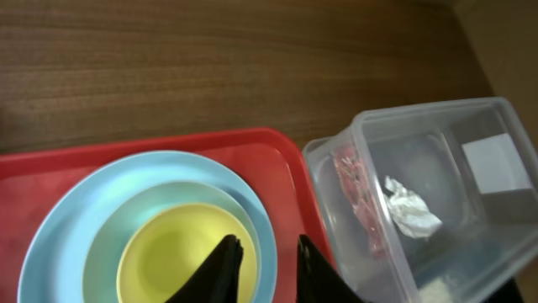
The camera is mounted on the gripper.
Moving straight along its axis, the tool tip reaches the level of the red tray located at (255, 151) after 19.4cm.
The forward distance from the fingertips along the tool axis to the light blue plate located at (53, 266) is 6.3cm.
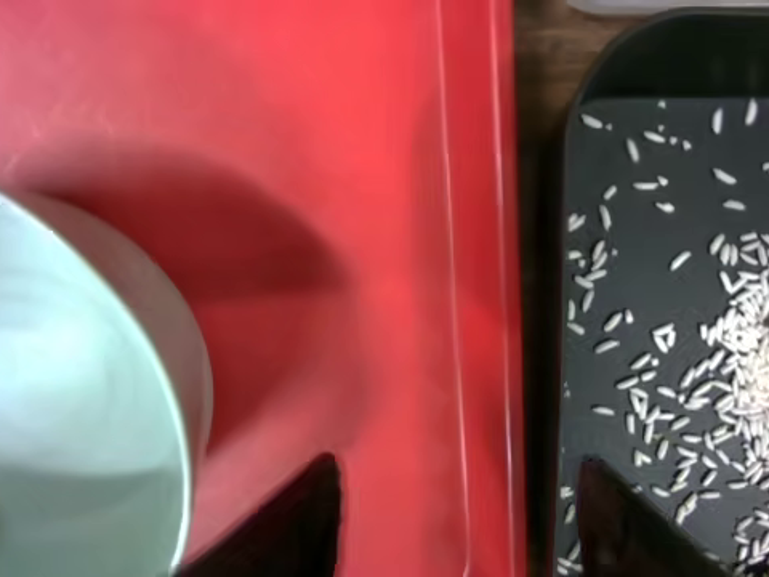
Moving straight along its axis, the tool tip reaches the level of the bowl located at (80, 366) after 4.0cm.
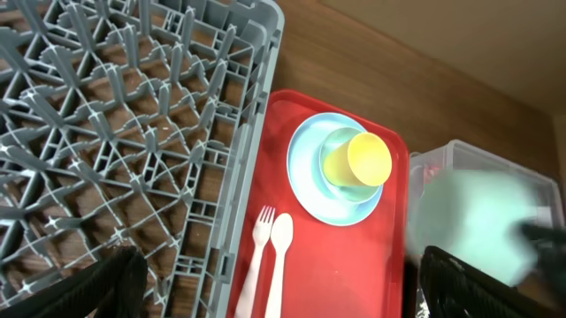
Moving straight along its axis, the tool tip reaches the level of the red tray located at (342, 279) after 24.5cm.
